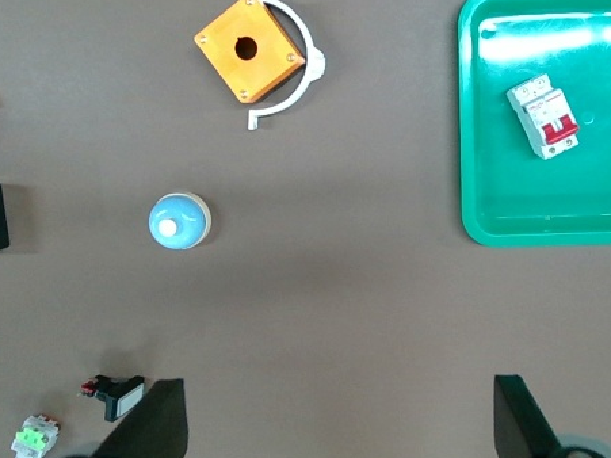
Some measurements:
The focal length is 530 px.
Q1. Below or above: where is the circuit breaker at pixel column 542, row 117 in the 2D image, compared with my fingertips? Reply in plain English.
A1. In the 2D image, the circuit breaker at pixel column 542, row 117 is above the fingertips.

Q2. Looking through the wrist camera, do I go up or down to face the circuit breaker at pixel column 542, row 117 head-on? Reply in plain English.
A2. Go up to aim at the circuit breaker at pixel column 542, row 117.

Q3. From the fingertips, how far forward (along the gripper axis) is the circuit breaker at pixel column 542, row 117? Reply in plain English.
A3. About 33.5cm along the axis.

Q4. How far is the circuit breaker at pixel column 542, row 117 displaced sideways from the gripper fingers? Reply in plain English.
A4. Maybe 17.0cm to the right.

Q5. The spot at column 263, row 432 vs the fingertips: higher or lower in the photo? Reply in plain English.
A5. The spot at column 263, row 432 is lower in the photo.

